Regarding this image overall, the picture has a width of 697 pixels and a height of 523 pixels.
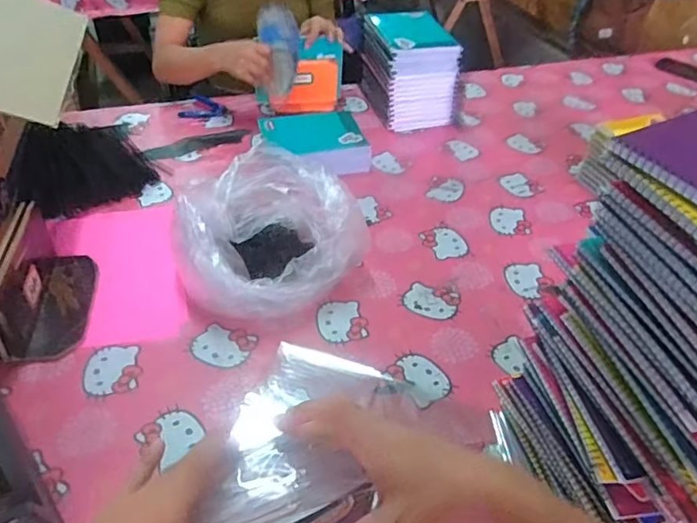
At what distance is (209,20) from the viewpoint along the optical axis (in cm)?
128.0

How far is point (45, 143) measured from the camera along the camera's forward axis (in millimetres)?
964

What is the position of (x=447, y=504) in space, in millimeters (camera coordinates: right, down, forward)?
(69, 169, 380)

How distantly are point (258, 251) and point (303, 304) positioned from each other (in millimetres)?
127

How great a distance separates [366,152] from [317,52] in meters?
0.318

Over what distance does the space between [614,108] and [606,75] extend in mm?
215

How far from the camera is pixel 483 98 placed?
54.26 inches

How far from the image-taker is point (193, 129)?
1.197m

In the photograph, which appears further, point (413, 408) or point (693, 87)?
point (693, 87)

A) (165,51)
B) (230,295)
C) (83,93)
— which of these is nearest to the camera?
(230,295)

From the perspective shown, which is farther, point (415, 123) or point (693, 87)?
point (693, 87)

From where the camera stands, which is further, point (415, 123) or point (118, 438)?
point (415, 123)

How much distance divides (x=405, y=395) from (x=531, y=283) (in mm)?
312

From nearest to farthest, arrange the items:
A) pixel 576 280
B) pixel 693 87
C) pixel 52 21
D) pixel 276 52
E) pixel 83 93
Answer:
pixel 576 280 < pixel 52 21 < pixel 276 52 < pixel 693 87 < pixel 83 93

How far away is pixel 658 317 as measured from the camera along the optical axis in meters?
0.412

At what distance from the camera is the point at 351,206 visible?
82.0 cm

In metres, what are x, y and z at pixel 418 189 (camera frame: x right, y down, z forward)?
(0.140, -0.143, 1.087)

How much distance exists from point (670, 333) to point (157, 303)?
662mm

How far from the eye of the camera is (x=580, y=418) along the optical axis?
0.522 m

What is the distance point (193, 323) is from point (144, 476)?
1.299 ft

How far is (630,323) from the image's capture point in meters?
0.443

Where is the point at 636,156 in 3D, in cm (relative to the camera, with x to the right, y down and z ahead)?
(20.1, -7.3, 38.3)

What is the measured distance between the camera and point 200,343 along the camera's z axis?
76.5 cm
